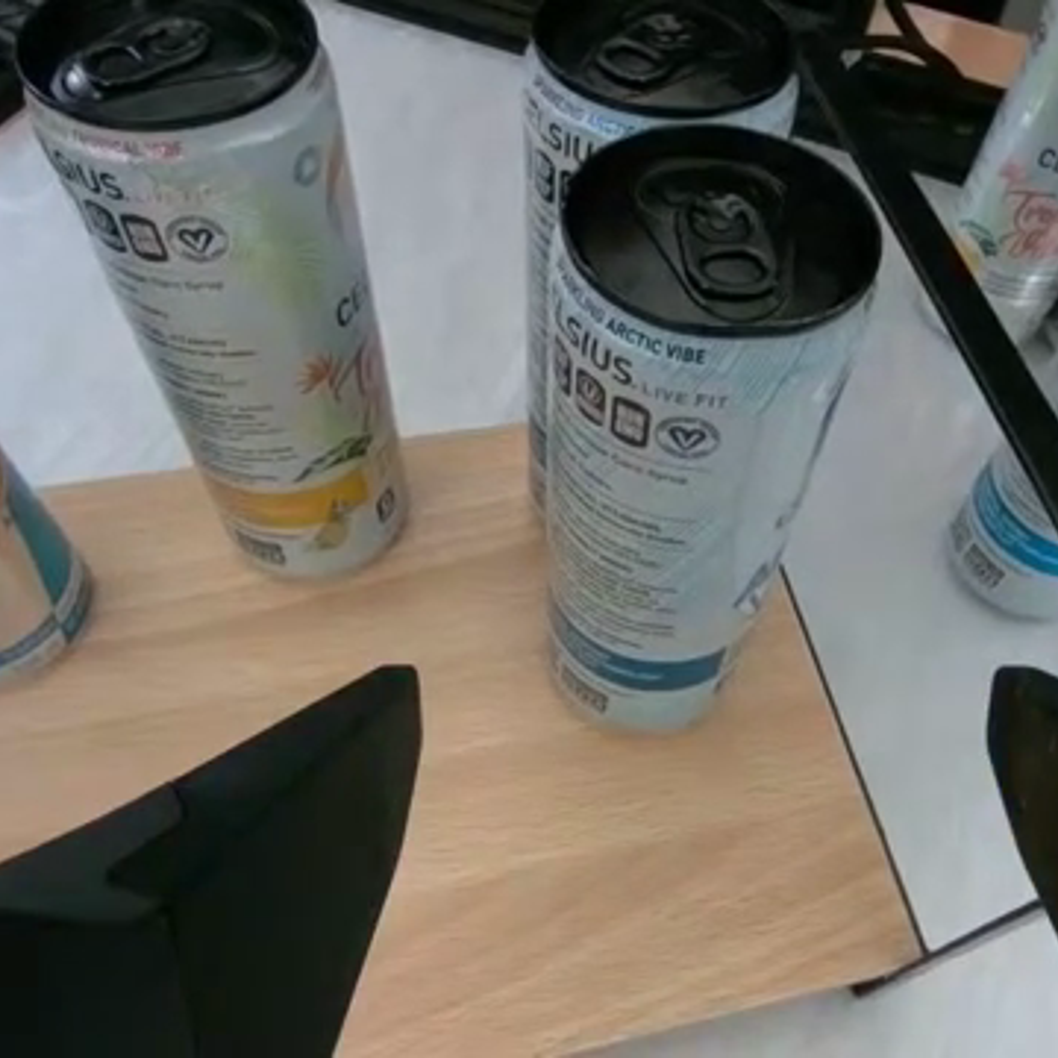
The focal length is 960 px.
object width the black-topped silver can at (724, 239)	5 cm
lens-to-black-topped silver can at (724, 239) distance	16 cm
